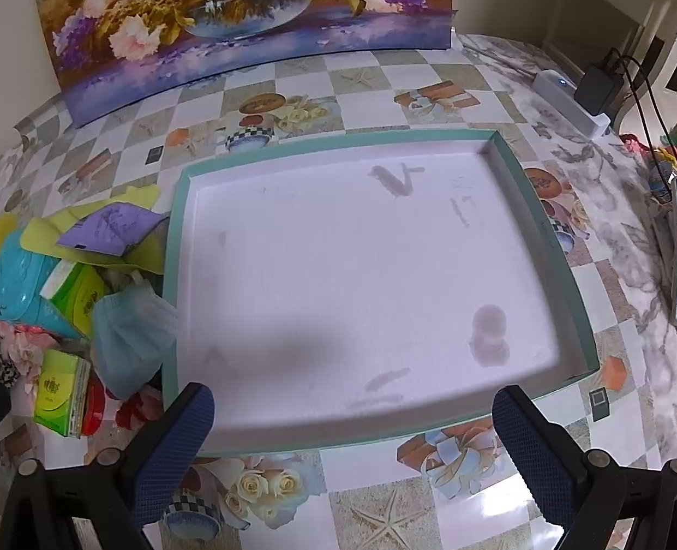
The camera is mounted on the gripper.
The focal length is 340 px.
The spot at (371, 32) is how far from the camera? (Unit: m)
From where the picture was taken, the spot at (371, 32) is about 0.370m away.
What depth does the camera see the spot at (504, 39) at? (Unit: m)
The spot at (504, 39) appears at a camera distance of 0.429m.
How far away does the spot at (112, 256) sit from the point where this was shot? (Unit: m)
From where the picture was taken, the spot at (112, 256) is about 0.204m away.
